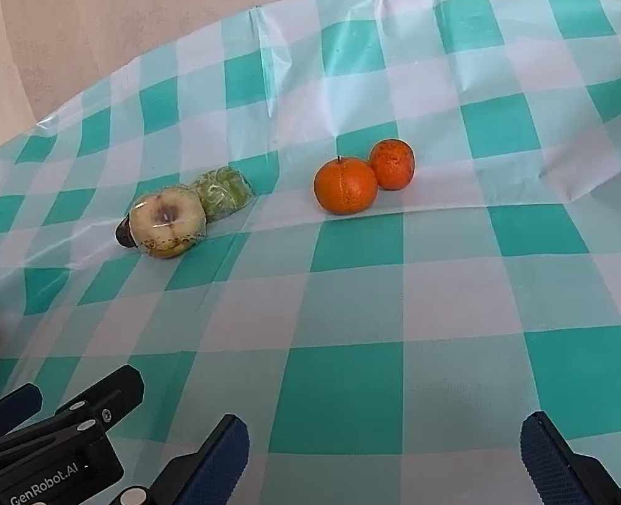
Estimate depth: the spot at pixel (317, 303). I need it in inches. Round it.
8 inches.
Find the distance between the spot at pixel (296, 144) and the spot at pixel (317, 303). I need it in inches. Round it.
8 inches.
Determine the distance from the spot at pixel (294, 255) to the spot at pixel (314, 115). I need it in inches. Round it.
6 inches.
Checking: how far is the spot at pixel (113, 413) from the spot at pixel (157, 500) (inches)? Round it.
3 inches.
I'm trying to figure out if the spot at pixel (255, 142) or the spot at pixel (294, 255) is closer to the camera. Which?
The spot at pixel (294, 255).
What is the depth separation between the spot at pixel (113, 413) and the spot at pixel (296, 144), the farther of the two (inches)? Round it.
9 inches.
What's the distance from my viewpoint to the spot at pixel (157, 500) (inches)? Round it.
3 inches.
